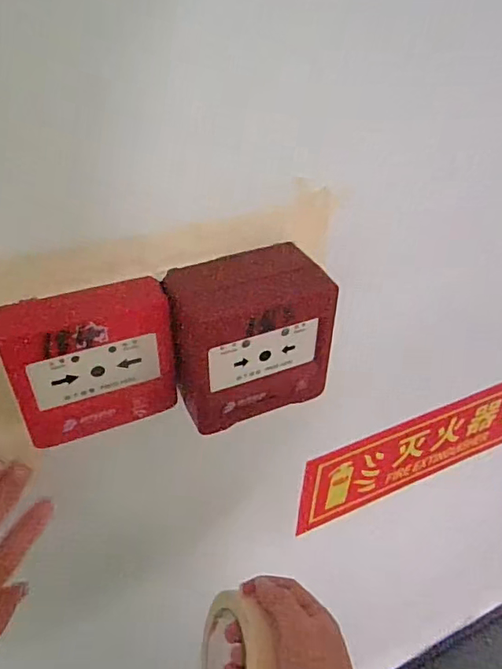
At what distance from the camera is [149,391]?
309 millimetres

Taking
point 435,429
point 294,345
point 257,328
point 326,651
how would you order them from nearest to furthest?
point 257,328
point 294,345
point 326,651
point 435,429

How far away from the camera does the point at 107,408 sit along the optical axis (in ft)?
0.993

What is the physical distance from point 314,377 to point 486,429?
1.430 feet

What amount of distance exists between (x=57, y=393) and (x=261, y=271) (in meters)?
0.133

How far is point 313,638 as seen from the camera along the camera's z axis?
0.382m

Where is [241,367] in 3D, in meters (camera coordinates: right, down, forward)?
(-0.006, 0.019, 0.297)

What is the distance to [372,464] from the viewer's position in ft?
1.878

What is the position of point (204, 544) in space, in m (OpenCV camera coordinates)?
(-0.110, 0.491, 1.193)

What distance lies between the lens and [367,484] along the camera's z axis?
59.1 cm

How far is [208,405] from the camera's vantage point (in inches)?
11.83

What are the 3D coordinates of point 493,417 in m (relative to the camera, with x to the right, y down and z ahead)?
(0.308, 0.105, 0.647)

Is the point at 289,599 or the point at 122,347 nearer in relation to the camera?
the point at 122,347

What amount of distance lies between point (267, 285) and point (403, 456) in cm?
39.8

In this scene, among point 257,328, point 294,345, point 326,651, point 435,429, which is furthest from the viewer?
point 435,429

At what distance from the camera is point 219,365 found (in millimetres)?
287

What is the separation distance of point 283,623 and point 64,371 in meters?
0.264

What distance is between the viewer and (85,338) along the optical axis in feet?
0.868

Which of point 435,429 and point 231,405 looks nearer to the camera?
point 231,405

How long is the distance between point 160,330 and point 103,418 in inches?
2.51

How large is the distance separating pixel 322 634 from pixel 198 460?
773 mm

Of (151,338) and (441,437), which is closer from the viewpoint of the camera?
(151,338)

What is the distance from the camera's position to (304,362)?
1.041 ft
